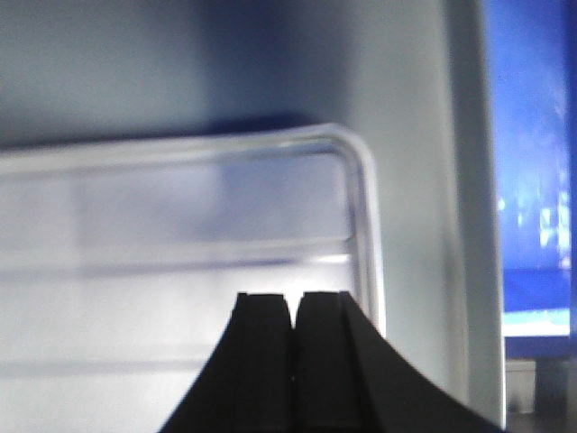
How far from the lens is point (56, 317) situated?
0.576 feet

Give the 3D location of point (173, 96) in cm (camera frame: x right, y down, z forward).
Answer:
(-4.4, -4.0, 17.0)

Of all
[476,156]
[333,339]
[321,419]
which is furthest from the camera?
[476,156]

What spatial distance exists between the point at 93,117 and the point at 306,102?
0.08 metres

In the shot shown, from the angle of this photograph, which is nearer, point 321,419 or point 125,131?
point 321,419

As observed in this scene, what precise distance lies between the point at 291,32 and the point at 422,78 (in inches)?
2.02

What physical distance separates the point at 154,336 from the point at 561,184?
0.17 m

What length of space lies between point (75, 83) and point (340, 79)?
0.338 ft

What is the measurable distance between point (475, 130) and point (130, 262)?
0.14 metres

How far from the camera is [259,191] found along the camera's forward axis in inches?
6.55

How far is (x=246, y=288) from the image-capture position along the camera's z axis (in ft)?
0.56

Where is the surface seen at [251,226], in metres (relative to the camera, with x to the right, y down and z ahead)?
(-0.014, 0.010, 0.168)

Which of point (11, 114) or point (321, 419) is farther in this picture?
point (11, 114)

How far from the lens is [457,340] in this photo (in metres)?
0.17

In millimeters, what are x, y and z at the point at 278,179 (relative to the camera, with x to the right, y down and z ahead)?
(-4, -8, 165)

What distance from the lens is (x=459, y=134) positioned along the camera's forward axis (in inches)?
6.48

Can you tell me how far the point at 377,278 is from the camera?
167 mm

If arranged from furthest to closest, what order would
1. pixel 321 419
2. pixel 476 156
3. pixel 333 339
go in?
1. pixel 476 156
2. pixel 333 339
3. pixel 321 419

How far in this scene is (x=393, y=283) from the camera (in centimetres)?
17.0

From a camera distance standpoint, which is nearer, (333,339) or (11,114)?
(333,339)

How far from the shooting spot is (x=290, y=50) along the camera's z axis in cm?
16.7

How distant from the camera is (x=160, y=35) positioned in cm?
17.1
